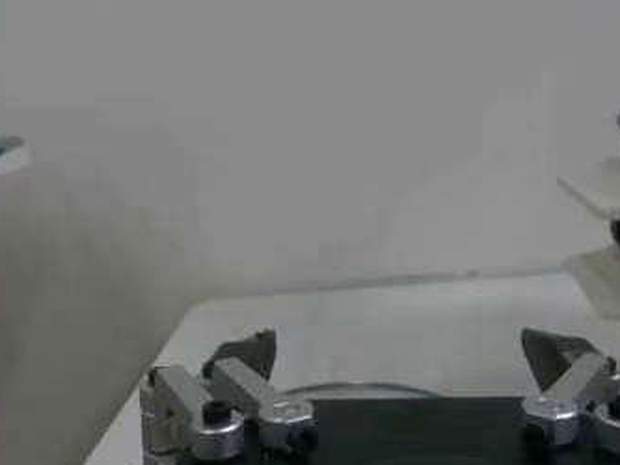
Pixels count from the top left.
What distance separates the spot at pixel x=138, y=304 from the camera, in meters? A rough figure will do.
Its depth is about 0.77 m.
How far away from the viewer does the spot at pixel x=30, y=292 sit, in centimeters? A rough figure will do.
Maybe 78 cm.
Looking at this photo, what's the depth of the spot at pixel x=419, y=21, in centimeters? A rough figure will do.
Estimated at 62 cm.
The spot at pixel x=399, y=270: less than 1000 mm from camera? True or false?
true
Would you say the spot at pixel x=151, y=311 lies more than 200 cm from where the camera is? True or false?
false
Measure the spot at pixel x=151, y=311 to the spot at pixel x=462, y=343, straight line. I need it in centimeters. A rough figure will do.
They're about 39 cm apart.
